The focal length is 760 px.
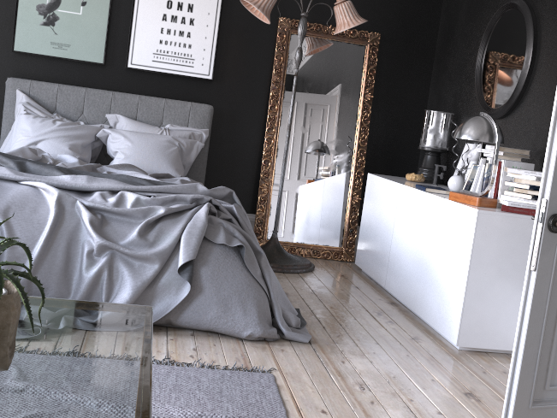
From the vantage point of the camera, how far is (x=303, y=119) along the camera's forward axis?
23.3 feet

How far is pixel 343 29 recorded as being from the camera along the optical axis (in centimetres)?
636

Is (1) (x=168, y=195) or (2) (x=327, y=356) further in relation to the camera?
(1) (x=168, y=195)

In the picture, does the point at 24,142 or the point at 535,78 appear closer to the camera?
the point at 535,78

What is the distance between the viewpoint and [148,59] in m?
6.85

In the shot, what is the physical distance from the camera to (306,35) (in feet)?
23.1

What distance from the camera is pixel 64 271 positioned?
422cm

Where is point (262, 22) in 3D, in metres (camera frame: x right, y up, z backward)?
(-0.15, 1.73, -7.01)

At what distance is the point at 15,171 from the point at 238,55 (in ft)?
9.46

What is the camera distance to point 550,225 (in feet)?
9.88

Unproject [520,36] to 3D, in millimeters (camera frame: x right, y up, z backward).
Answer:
(1784, 1273, -5506)

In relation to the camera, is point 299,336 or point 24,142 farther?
point 24,142

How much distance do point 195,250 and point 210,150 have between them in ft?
9.54

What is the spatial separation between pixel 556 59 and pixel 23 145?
13.3 feet

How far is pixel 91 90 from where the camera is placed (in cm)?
672

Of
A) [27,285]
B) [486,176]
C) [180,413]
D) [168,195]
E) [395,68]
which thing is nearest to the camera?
[180,413]

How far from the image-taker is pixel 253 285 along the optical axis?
439cm

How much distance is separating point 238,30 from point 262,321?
3.54 metres

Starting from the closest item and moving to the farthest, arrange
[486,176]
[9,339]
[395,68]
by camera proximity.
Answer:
[9,339], [486,176], [395,68]

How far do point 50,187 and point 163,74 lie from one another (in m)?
2.80

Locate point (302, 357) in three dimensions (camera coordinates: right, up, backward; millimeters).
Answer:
(130, -804, -4111)

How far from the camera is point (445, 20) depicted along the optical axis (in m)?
7.13

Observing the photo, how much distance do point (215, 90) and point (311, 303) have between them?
257 cm
